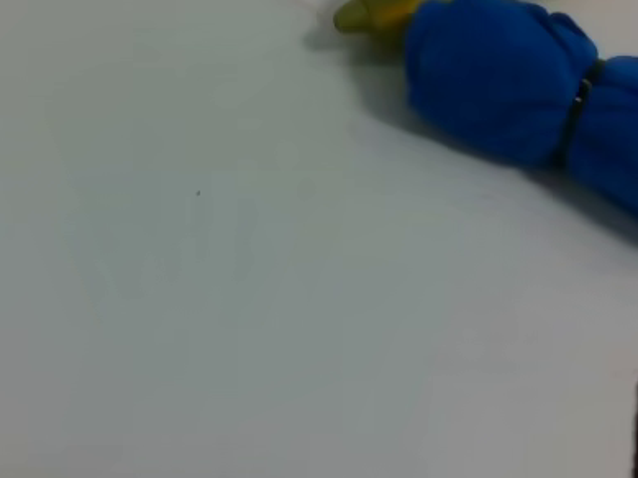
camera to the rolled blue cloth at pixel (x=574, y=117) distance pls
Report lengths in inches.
Depth: 18.0 in.
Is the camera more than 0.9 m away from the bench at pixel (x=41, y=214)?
no
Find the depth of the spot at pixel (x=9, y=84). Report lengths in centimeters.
It's about 50.1 cm away.
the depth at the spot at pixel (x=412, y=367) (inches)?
Approximately 16.5 in.
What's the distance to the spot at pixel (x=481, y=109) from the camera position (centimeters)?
The camera is 47.2 cm from the spot at pixel (x=481, y=109).
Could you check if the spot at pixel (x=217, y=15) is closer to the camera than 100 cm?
yes
